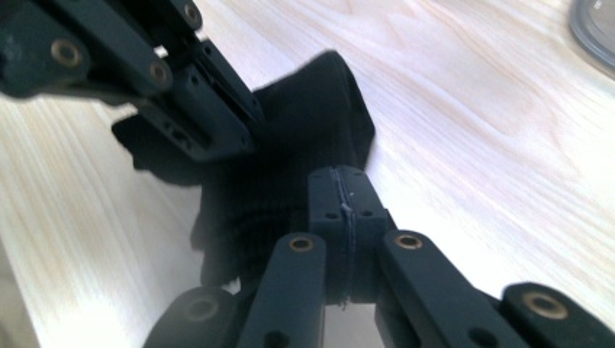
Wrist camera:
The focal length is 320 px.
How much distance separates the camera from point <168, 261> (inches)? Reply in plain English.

From where the picture was taken, point <168, 261> is about 6.1 in away.

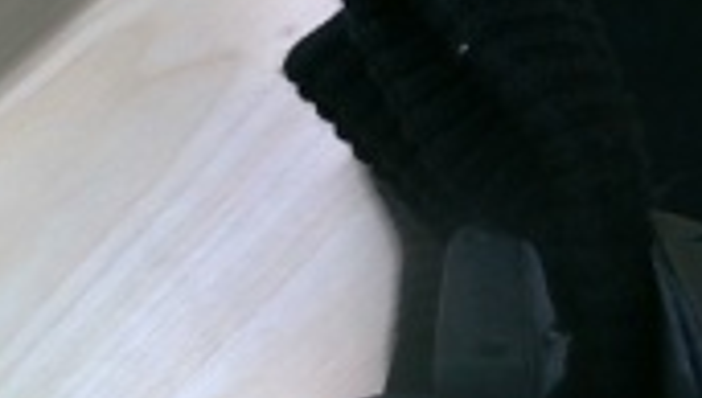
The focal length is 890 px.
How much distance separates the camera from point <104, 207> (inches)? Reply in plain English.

From where the picture was taken, point <104, 207> is about 8.7 in away.

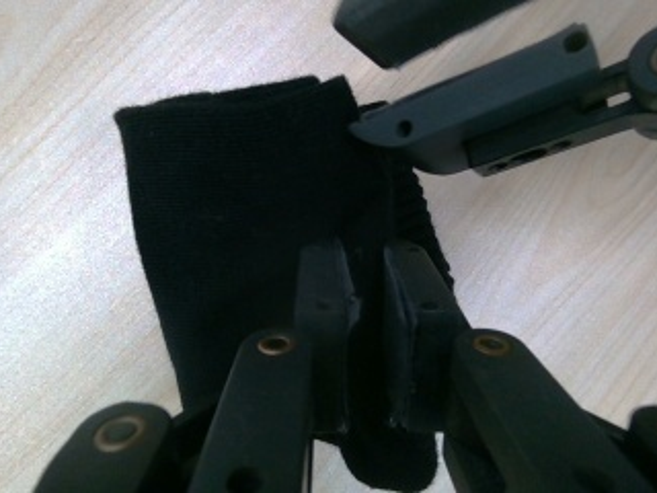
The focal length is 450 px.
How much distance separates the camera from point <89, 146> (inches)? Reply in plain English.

From where the picture was taken, point <89, 146> is about 4.7 in away.

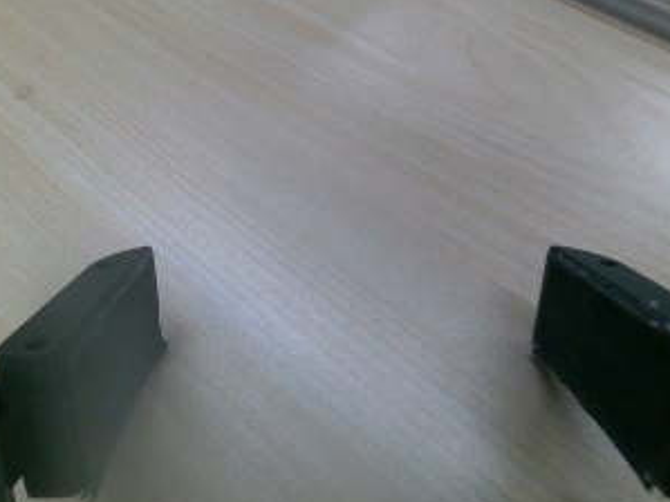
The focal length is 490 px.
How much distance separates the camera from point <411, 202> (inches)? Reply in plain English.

From where the picture was taken, point <411, 202> is about 4.8 in away.

